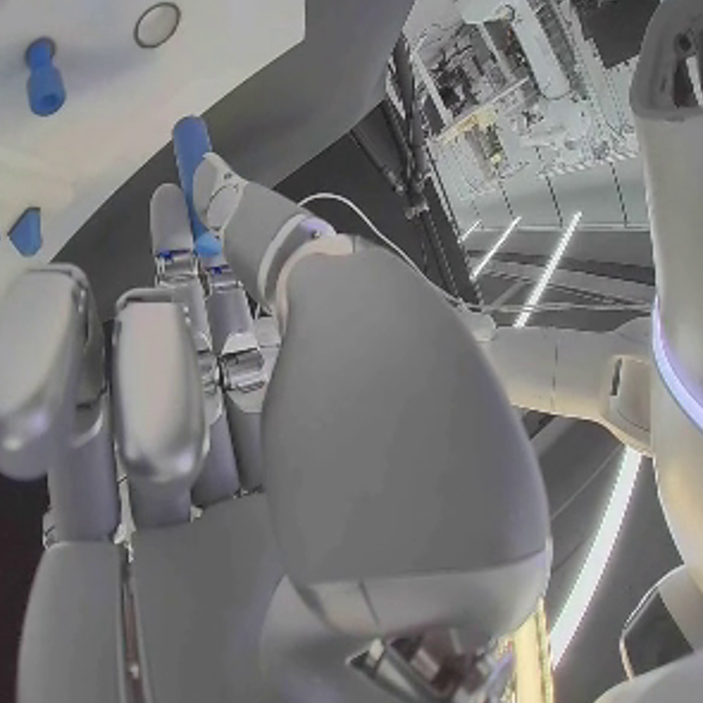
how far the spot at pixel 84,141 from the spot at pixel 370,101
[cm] 50.1 centimeters
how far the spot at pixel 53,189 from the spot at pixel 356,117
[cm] 53.8 centimeters
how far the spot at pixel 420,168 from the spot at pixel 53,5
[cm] 67.2 centimeters
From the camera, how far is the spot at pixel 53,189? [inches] 4.8 inches
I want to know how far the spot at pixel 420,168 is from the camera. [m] 0.632 meters
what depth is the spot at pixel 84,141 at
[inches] 4.5 inches
